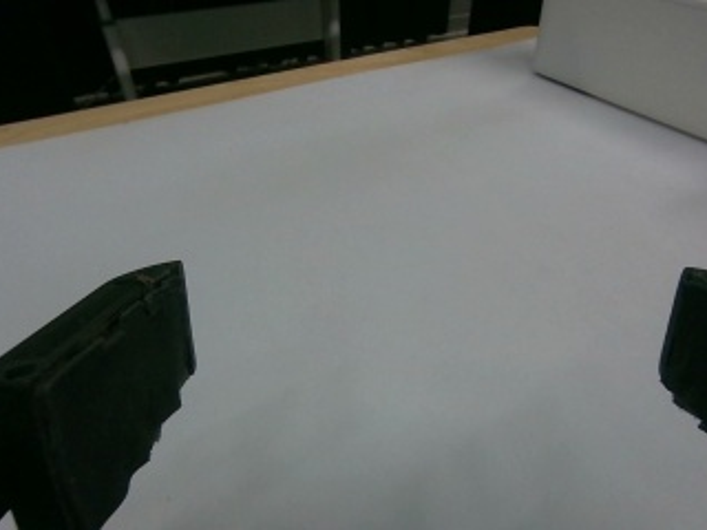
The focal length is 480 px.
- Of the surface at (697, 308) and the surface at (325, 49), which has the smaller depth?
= surface at (697, 308)
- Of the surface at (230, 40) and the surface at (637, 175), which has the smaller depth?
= surface at (637, 175)
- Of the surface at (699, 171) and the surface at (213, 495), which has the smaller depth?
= surface at (213, 495)
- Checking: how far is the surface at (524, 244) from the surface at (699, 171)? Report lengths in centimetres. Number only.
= 17.5
